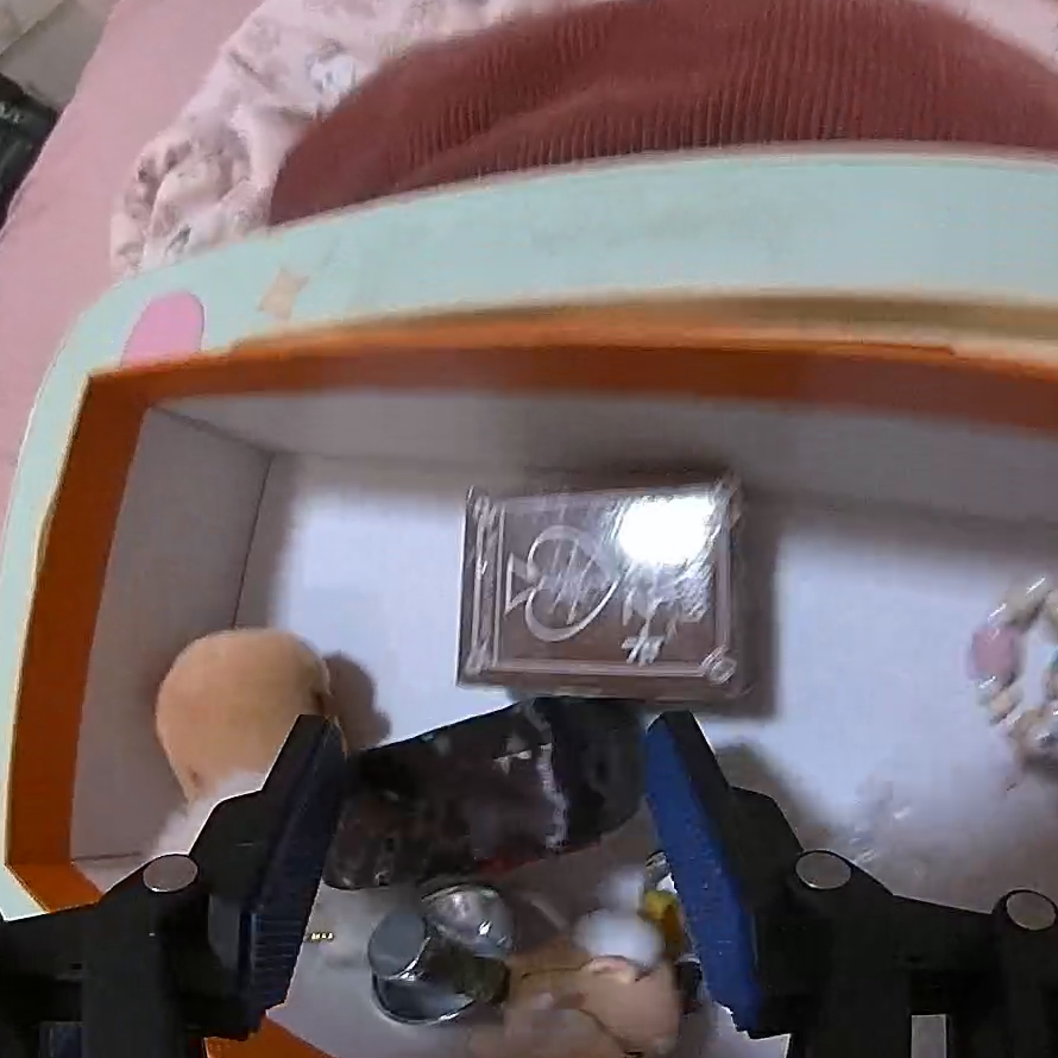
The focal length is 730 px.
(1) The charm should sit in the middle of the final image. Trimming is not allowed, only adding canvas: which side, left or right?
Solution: right
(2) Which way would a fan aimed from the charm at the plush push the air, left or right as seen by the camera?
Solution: left
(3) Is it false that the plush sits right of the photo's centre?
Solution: yes
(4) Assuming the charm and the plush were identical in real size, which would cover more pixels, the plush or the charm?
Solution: the charm
